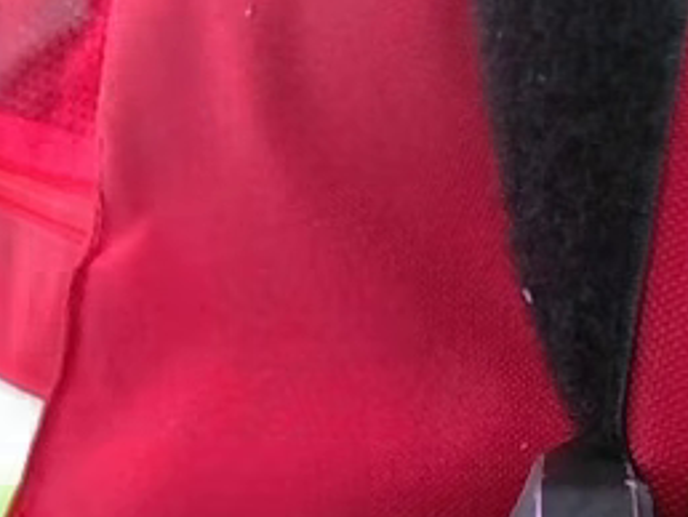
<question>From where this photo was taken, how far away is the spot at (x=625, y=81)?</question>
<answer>3.2 inches</answer>
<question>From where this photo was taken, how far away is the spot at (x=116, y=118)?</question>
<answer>7.0 inches</answer>
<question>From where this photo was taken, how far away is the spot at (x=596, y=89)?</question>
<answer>3.3 inches</answer>
